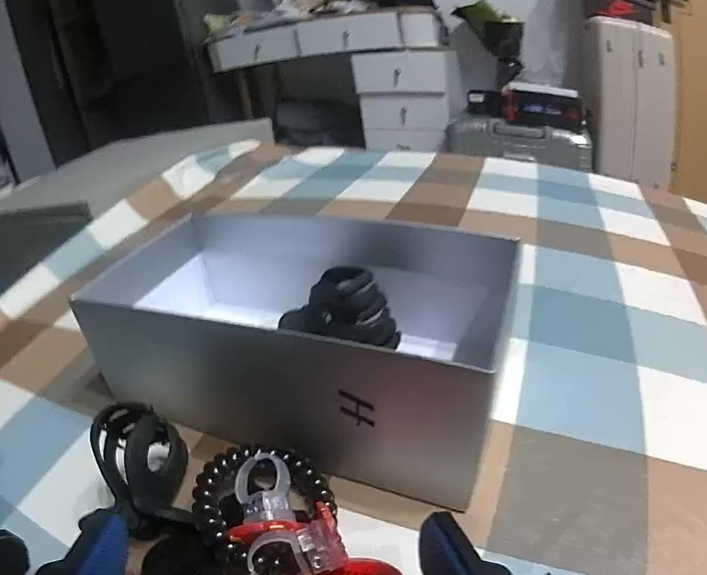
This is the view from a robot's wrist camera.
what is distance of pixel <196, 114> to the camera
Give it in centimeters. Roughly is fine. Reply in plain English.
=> The depth of pixel <196, 114> is 192 centimetres.
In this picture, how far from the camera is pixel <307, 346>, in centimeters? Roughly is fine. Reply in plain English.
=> Seen from the camera, pixel <307, 346> lies at a depth of 14 centimetres.
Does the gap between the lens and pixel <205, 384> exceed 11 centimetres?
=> Yes
